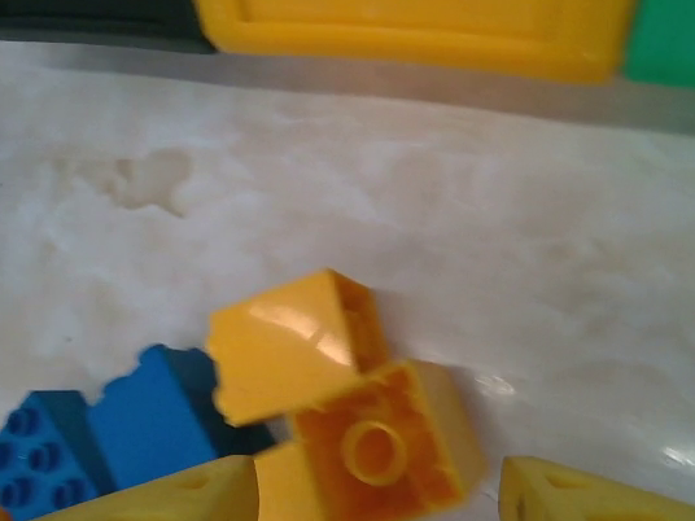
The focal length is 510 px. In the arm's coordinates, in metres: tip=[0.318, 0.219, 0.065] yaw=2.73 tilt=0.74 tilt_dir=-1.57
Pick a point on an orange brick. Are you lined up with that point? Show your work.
Orange brick: pixel (379, 451)
Going straight down, the gripper lands at: (407, 470)
Error right in the image ~ -0.007 m
Error up in the image ~ 0.003 m
Image right, in the arm's axes = (cos(yaw), sin(yaw)) = (cos(2.73), sin(2.73)) = (-0.916, 0.400)
Image up, in the arm's axes = (-sin(yaw), cos(yaw)) = (-0.400, -0.916)
Move = error right * image right + error up * image up = -0.007 * (-0.916, 0.400) + 0.003 * (-0.400, -0.916) = (0.005, -0.006) m
Goal = tip + move = (0.318, 0.219) + (0.005, -0.006) = (0.323, 0.213) m
Length of the move = sqrt(0.005**2 + (-0.006)**2) = 0.008 m
Lined up (within 0.02 m)? 0.008 < 0.02, so yes
